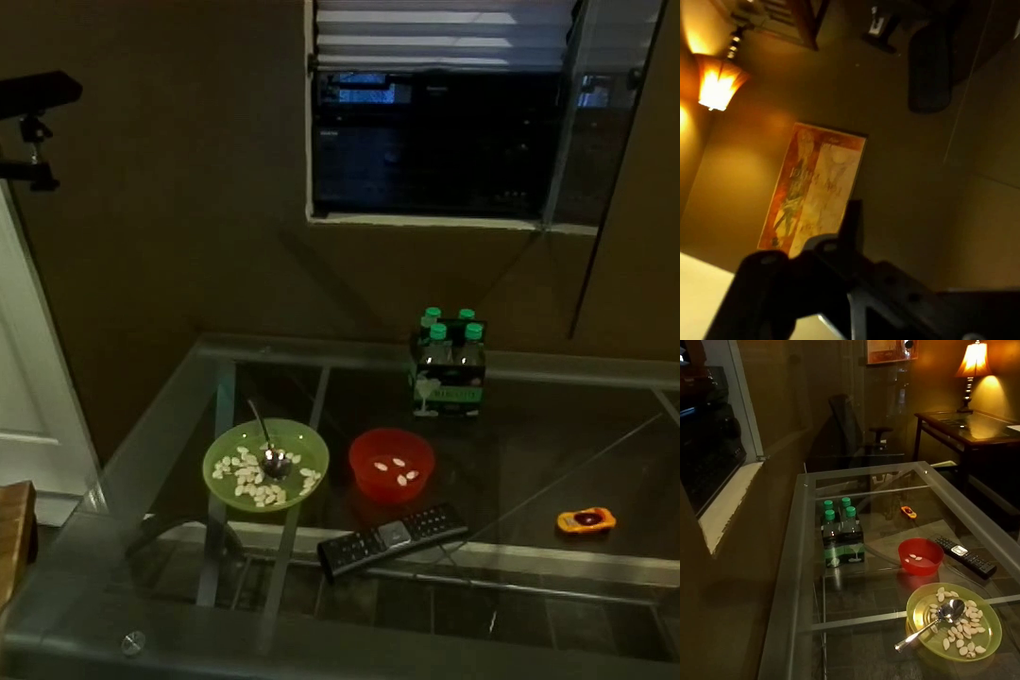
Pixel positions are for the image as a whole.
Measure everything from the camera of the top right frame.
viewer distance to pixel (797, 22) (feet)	7
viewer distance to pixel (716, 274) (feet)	8
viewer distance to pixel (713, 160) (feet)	9
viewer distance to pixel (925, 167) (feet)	7
